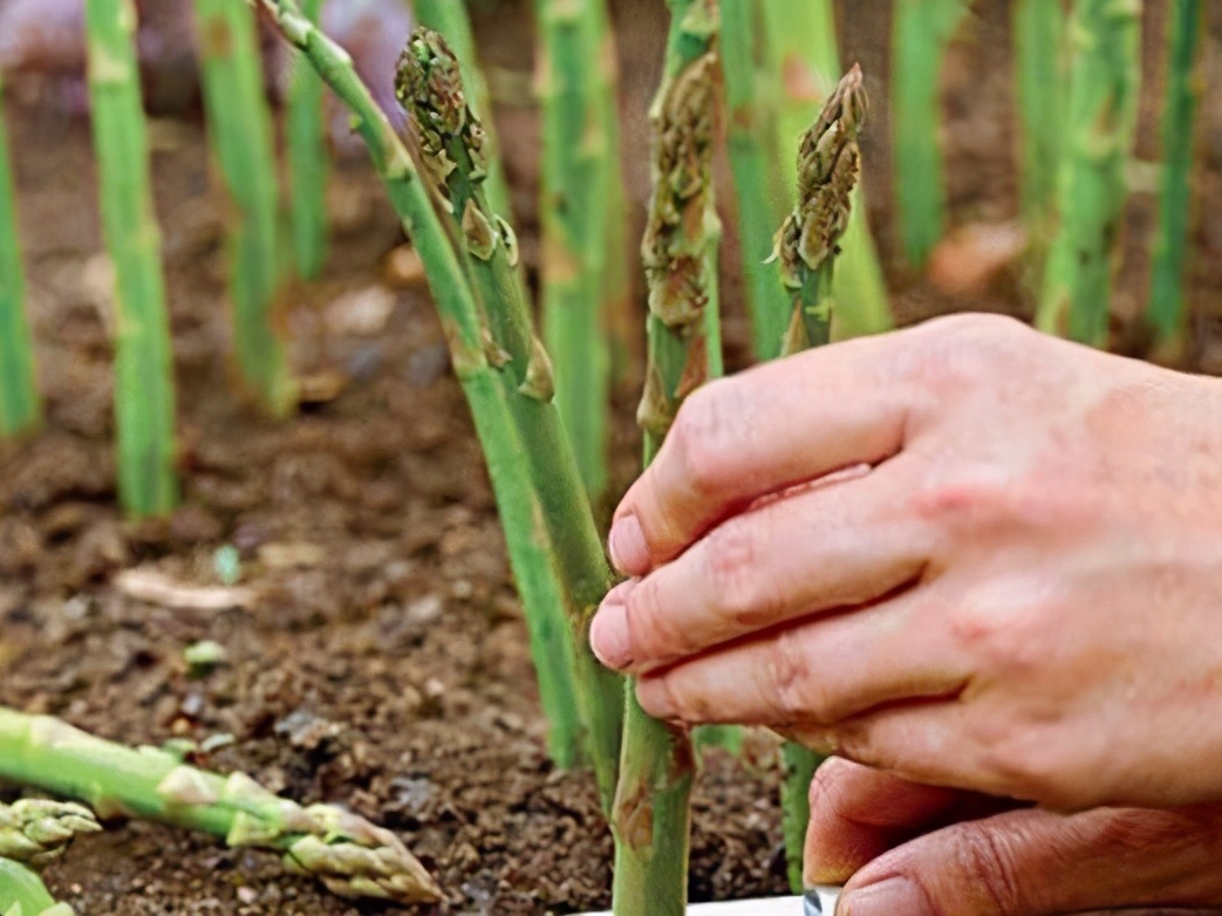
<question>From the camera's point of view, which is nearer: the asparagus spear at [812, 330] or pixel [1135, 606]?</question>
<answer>pixel [1135, 606]</answer>
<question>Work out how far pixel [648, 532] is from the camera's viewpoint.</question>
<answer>56.6 cm</answer>
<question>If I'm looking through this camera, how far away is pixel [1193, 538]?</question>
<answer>53.7 cm</answer>
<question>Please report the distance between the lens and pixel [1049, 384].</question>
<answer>53.4 cm</answer>
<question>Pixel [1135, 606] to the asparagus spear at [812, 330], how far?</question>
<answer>12.2 cm</answer>
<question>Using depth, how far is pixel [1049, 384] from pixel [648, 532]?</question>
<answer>8.9 cm</answer>
